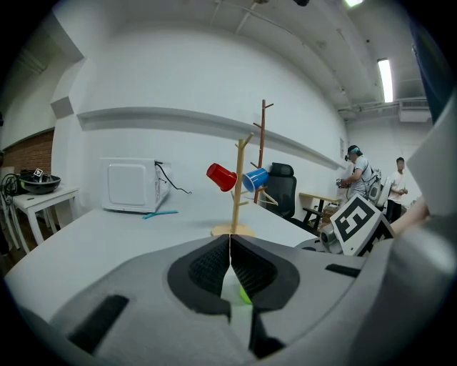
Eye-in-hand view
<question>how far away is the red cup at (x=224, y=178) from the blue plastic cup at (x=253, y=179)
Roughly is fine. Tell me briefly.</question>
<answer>Around 0.09 meters.</answer>
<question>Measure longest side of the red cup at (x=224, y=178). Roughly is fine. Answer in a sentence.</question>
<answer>It's 0.09 meters long.</answer>
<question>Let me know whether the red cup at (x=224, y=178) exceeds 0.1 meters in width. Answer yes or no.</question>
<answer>No</answer>
